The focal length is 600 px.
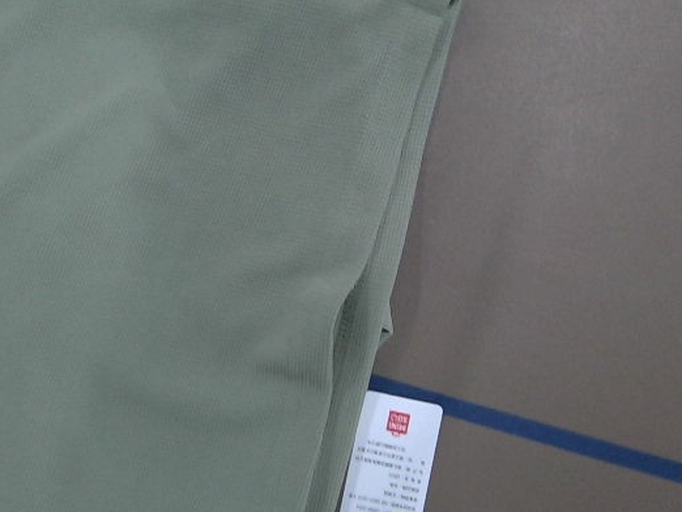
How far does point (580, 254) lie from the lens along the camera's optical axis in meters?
0.310

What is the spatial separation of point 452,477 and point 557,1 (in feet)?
0.836

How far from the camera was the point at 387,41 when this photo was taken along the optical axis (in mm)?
325

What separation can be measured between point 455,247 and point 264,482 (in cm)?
15.2

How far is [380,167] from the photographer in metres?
0.316

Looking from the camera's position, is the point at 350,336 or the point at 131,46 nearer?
the point at 350,336

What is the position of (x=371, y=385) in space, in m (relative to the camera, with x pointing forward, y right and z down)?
(0.306, 0.016, 0.066)

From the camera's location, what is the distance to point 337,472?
29.8 cm

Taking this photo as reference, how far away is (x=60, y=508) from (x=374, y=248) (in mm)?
204

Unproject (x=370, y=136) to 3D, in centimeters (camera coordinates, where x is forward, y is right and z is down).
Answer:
(31.8, 1.5, -6.3)

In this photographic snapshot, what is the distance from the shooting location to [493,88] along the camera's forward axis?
32.1 cm

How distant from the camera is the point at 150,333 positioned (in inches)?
12.04

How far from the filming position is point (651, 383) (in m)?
0.302

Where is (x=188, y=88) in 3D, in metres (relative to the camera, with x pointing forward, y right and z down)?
(0.323, -0.081, -0.089)

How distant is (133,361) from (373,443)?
0.127m

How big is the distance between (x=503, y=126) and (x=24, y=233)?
0.842ft

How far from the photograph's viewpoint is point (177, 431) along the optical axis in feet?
0.979

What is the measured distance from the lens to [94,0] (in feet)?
1.081

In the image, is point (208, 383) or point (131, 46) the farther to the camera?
point (131, 46)

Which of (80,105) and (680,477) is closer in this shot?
(680,477)

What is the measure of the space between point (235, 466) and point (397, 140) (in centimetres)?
18.5
